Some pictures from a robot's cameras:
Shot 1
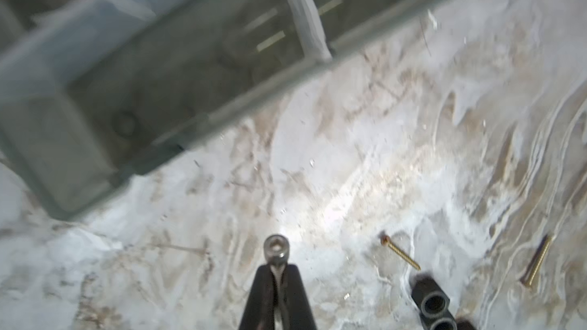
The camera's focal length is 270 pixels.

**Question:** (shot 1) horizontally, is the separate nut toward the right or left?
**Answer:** right

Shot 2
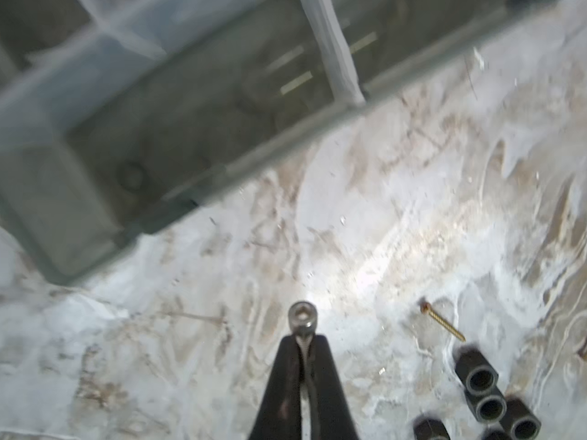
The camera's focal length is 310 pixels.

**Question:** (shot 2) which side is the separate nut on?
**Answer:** right

